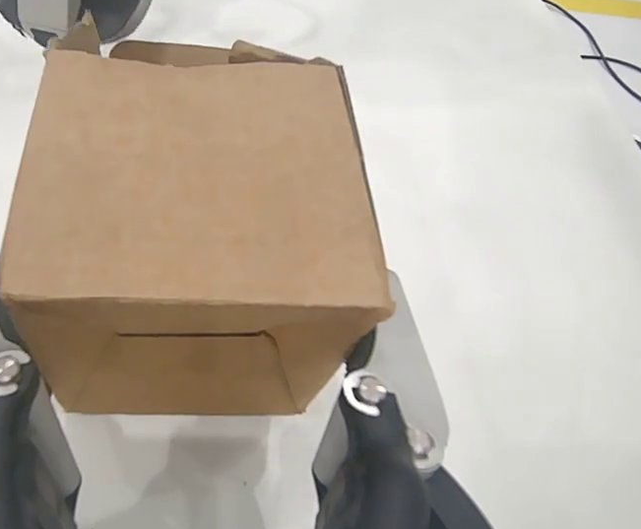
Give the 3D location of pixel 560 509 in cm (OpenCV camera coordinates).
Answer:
(7.9, 8.1, 17.4)

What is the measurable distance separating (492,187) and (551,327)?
0.073 m

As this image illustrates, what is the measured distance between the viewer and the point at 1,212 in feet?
0.561

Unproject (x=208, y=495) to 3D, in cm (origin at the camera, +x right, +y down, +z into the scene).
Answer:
(-3.4, 7.2, 14.2)

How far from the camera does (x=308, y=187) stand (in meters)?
0.109

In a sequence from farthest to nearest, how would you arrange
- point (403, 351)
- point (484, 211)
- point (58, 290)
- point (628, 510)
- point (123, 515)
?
point (484, 211)
point (628, 510)
point (123, 515)
point (403, 351)
point (58, 290)

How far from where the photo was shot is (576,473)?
0.601 feet

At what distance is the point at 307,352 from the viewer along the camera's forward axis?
0.109 meters

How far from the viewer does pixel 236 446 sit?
5.98 inches

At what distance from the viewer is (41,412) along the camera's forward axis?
0.075 metres

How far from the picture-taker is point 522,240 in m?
0.237

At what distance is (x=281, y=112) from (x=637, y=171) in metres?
0.240

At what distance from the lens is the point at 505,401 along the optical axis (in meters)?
0.191

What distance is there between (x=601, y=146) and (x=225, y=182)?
0.843 ft

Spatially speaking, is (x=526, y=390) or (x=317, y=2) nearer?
(x=526, y=390)

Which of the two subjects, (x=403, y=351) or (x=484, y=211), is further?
(x=484, y=211)

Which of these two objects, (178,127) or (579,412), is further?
(579,412)

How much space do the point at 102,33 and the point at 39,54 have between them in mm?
87

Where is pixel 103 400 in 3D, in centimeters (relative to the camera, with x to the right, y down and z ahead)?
(-6.0, 3.9, 12.3)

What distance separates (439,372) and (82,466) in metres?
0.131

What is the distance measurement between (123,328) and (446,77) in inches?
10.27

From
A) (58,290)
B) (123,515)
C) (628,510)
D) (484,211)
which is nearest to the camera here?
(58,290)

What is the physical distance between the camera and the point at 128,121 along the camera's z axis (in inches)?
4.12
